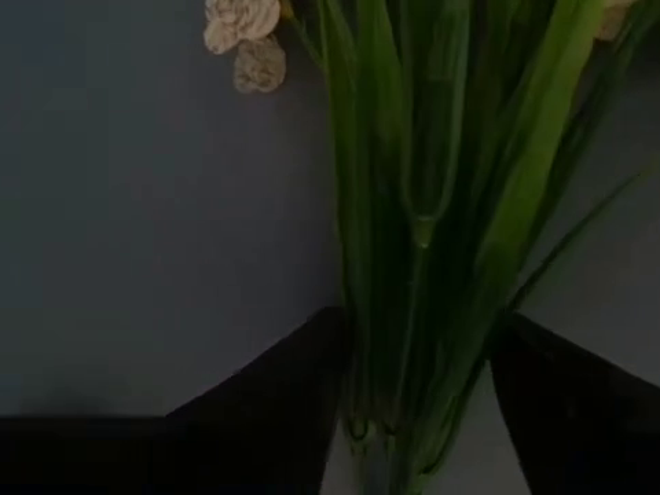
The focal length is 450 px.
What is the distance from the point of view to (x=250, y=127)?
93mm

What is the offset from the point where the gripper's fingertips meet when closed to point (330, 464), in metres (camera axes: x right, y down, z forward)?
(-0.022, 0.035, 0.005)

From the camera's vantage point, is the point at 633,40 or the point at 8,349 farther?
the point at 8,349

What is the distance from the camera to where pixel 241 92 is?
0.301ft

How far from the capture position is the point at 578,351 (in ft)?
0.25

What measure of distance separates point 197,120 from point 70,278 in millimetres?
47

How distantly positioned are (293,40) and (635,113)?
0.07m

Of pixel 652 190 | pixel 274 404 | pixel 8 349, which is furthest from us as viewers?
pixel 8 349

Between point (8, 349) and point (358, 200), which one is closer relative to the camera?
point (358, 200)

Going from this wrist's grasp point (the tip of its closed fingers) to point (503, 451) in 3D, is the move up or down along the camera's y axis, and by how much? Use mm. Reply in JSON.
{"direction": "down", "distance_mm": 30}

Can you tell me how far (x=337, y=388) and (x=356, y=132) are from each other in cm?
5.3

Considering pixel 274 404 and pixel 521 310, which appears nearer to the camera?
pixel 274 404

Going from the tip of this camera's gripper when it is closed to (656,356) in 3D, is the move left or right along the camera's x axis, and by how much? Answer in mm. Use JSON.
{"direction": "right", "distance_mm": 50}

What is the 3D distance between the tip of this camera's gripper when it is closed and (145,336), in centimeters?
6.4

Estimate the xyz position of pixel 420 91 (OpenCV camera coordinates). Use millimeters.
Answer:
(17, -29, 82)

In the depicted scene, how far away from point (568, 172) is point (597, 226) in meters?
0.01

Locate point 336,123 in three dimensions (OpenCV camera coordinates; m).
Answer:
(0.001, -0.024, 0.089)

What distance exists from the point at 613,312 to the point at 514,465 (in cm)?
4.4

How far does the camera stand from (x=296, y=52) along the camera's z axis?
87mm

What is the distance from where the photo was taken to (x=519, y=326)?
0.09 metres

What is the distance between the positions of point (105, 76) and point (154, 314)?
0.168ft

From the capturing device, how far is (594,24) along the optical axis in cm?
7.3

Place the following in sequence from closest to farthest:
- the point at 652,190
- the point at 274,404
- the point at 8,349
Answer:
the point at 274,404 → the point at 652,190 → the point at 8,349

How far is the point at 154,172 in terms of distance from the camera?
0.322 feet

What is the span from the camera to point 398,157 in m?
0.09

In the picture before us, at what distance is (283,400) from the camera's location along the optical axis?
64mm

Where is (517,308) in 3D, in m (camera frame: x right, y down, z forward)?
(0.042, 0.014, 0.096)
